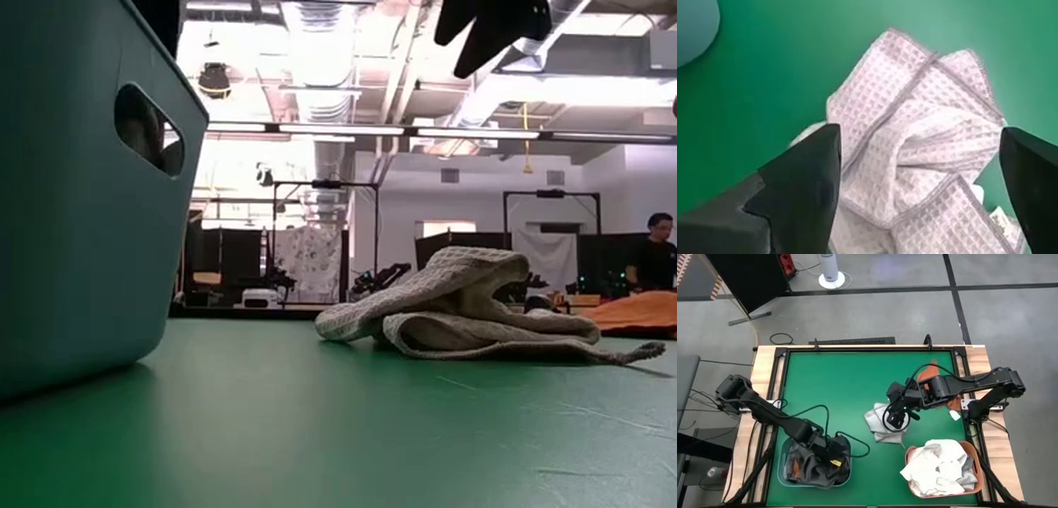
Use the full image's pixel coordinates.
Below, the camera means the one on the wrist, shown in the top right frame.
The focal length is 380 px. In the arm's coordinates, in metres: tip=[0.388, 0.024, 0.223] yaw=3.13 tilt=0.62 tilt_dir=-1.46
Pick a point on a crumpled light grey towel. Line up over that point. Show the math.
Crumpled light grey towel: pixel (918, 150)
Going straight down, the gripper lands at: (922, 161)
Offset right in the picture ≈ -0.003 m
Offset up in the picture ≈ 0.009 m
Picture right, in the arm's axes = (cos(yaw), sin(yaw)) = (cos(3.13), sin(3.13)) = (-1.000, 0.012)
Picture up, in the arm's axes = (-sin(yaw), cos(yaw)) = (-0.012, -1.000)
Move = offset right × picture right + offset up × picture up = -0.003 × (-1.000, 0.012) + 0.009 × (-0.012, -1.000) = (0.003, -0.009) m
Goal = tip + move = (0.388, 0.024) + (0.003, -0.009) = (0.391, 0.015) m
Distance to move = √(0.003² + (-0.009)²) = 0.009 m
Lined up to begin with (within 0.02 m)? 0.009 < 0.02, so yes
